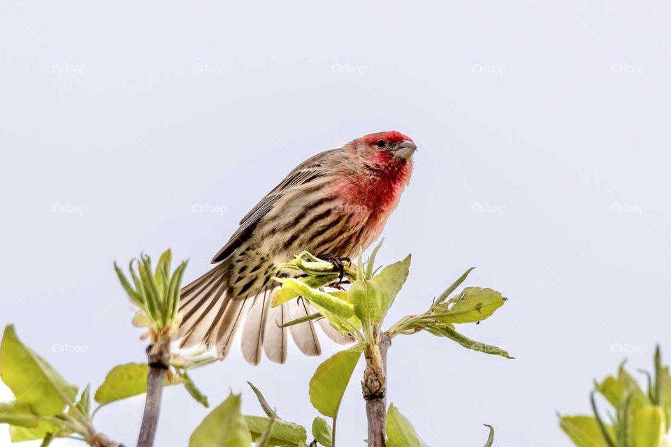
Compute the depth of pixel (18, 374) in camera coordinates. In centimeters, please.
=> 23.2 centimeters
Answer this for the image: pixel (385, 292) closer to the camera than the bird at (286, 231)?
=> Yes
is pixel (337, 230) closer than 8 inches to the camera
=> No
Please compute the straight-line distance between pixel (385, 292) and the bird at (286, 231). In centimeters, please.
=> 24.5 centimeters
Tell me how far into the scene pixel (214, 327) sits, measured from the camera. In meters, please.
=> 0.501 meters
